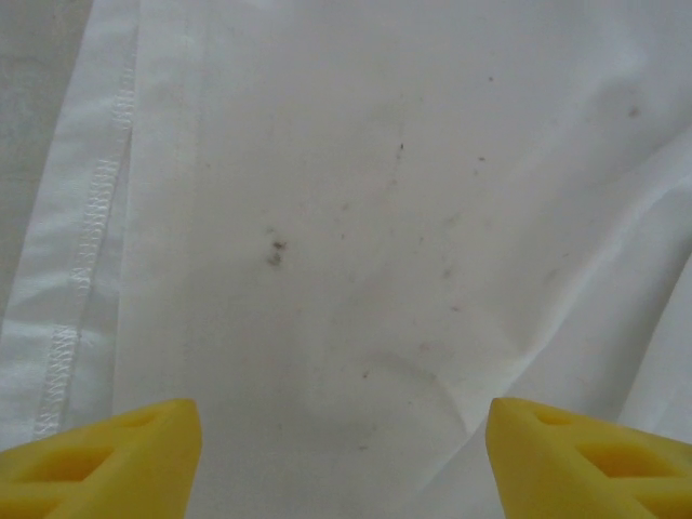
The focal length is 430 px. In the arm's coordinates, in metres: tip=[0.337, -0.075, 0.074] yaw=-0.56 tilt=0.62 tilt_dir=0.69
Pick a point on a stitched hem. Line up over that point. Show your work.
Stitched hem: pixel (92, 217)
Where the gripper would land: (306, 382)
Error right in the picture ≈ -0.071 m
Error up in the picture ≈ 0.055 m
Picture right, in the arm's axes = (cos(yaw), sin(yaw)) = (cos(-0.56), sin(-0.56)) = (0.847, -0.531)
Picture up, in the arm's axes = (-sin(yaw), cos(yaw)) = (0.531, 0.847)
Move = error right × picture right + error up × picture up = -0.071 × (0.847, -0.531) + 0.055 × (0.531, 0.847) = (-0.031, 0.084) m
New position = tip + move = (0.337, -0.075) + (-0.031, 0.084) = (0.306, 0.009) m
Length of the move = √((-0.031)² + 0.084²) = 0.090 m
Lined up already (within 0.02 m)? 0.090 ≥ 0.02, so no
